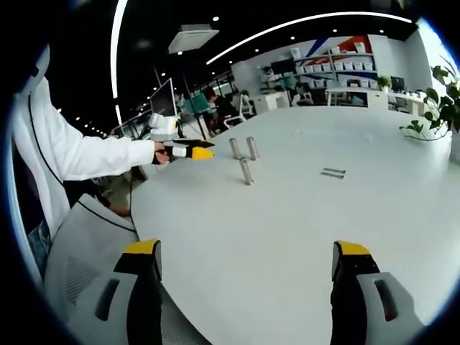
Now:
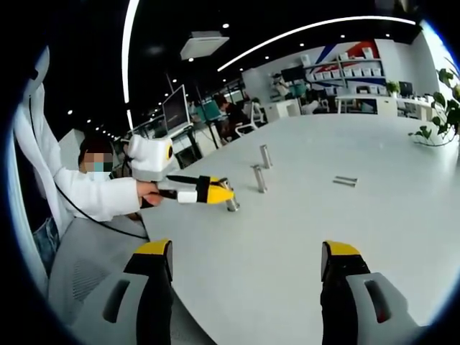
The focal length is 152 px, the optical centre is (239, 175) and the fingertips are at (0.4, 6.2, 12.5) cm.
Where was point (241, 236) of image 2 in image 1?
[228, 230]
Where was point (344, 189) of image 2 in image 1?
[332, 181]
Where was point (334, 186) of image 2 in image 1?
[322, 179]
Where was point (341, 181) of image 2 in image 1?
[329, 173]
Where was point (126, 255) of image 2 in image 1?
[115, 252]
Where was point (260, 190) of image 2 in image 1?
[246, 182]
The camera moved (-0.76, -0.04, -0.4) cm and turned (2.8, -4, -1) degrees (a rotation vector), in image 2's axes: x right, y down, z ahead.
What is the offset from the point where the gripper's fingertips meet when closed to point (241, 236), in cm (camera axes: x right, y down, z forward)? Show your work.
In image 1: (228, 230)
Lens distortion: small
With the camera's turn undone = (228, 230) rotated by (-2.8, 4, 1) degrees = (237, 238)
Shift in x = 237 − 241 = -4 px, too small to triangulate
Depth ≈ 23.8 cm
Right of the camera ≈ 0.3 cm
Down from the camera ≈ 10.2 cm
Offset = (right, down, depth) − fingertips = (0.3, 10.2, 23.8) − (0.4, 6.2, 12.5) = (-0.1, 4.0, 11.3) cm
Would closing now pinch that exact spot? no
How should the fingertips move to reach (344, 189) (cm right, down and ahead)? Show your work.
In image 1: (332, 181)
Lens distortion: too large to triangulate
Depth ≈ 24.6 cm
Right of the camera ≈ 20.6 cm
Down from the camera ≈ 2.7 cm
Offset = (right, down, depth) − fingertips = (20.6, 2.7, 24.6) − (0.4, 6.2, 12.5) = (20.2, -3.5, 12.1) cm
Would closing now pinch that exact spot? no
